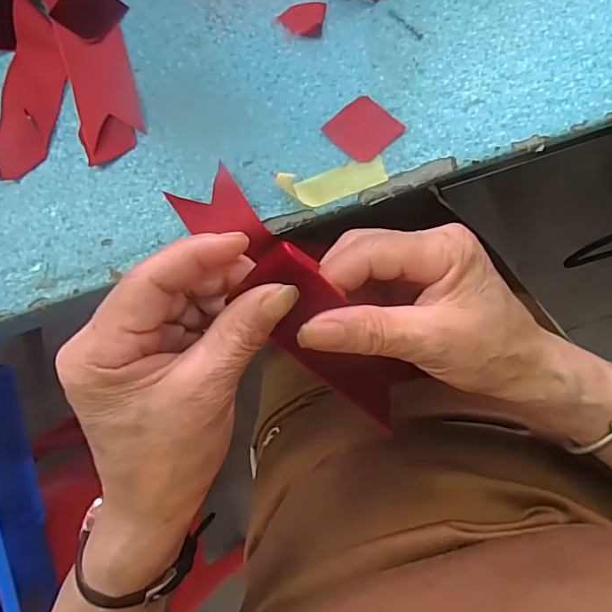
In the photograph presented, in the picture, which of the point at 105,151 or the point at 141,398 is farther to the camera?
the point at 105,151

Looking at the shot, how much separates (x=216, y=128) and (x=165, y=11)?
8.4cm

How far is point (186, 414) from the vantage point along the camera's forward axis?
20.0 cm

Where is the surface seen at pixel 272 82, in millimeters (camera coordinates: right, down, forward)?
(-20, -136, 292)

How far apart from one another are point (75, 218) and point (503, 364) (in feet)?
0.865

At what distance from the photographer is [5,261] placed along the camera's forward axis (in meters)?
0.326

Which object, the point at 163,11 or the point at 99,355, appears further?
the point at 163,11

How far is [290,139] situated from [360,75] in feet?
0.184

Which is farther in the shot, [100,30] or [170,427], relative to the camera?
[100,30]

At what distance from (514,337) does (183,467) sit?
0.147m

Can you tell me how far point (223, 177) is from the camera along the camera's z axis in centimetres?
29.4

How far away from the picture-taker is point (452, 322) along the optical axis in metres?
0.212

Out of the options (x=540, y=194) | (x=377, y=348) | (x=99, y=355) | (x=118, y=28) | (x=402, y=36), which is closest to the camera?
(x=99, y=355)

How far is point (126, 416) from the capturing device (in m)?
0.199

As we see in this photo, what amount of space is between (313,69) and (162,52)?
0.097 meters

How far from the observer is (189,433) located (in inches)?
7.94

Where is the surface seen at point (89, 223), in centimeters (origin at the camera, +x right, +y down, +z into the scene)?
(-13.3, -5.3, 31.6)

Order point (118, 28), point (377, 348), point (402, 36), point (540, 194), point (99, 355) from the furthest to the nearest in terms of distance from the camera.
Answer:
point (540, 194), point (118, 28), point (402, 36), point (377, 348), point (99, 355)

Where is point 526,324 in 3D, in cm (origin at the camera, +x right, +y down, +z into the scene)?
(10.0, 0.8, 21.9)

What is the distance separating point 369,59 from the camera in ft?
0.919

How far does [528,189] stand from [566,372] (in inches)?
30.57

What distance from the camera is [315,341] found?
0.211 metres

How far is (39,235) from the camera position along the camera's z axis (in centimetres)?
32.2
